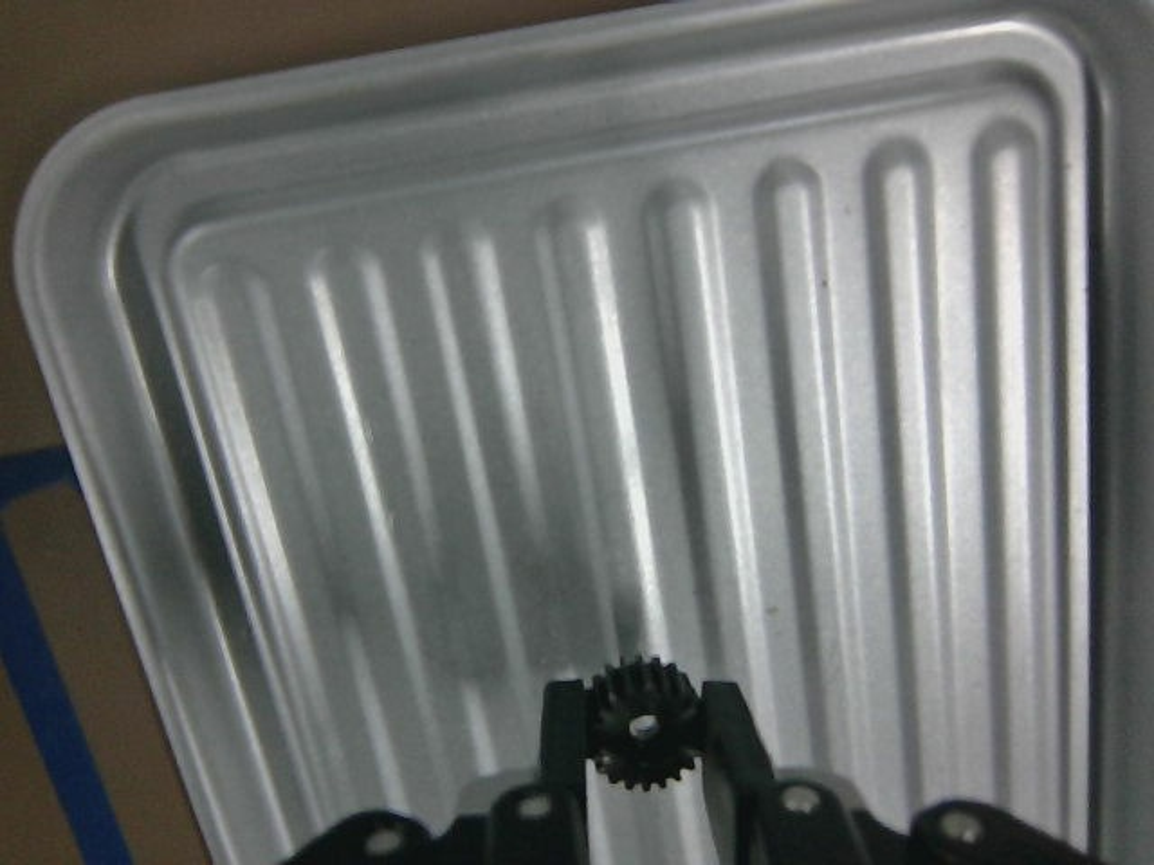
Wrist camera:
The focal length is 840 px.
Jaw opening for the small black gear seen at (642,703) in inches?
0.7 in

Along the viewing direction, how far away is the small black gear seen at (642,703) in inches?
5.6 in

